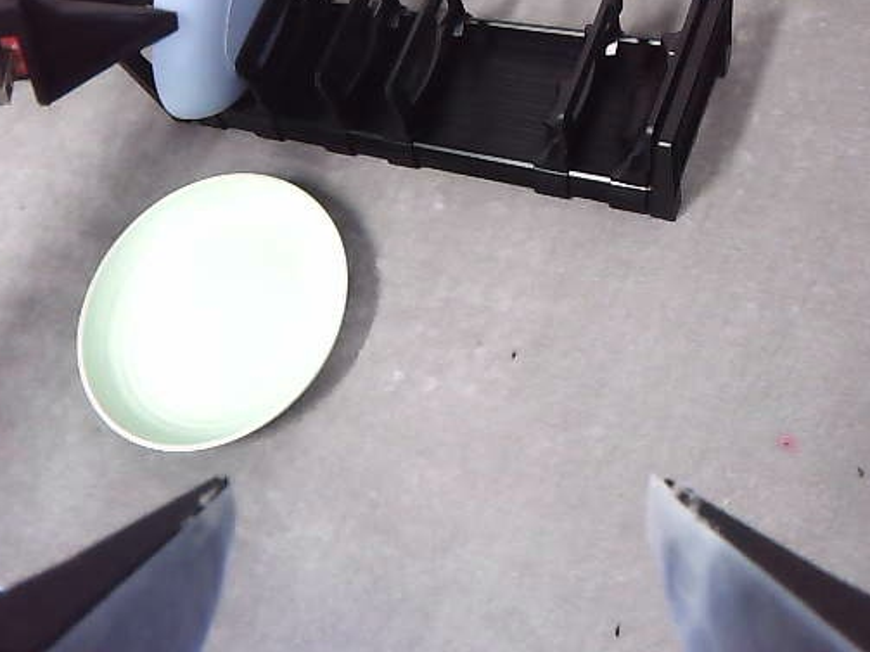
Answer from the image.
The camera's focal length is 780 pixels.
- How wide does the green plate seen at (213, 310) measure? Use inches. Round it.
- 8 inches
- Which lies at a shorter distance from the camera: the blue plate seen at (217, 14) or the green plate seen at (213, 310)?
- The blue plate
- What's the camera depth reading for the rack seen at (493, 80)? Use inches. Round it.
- 21 inches
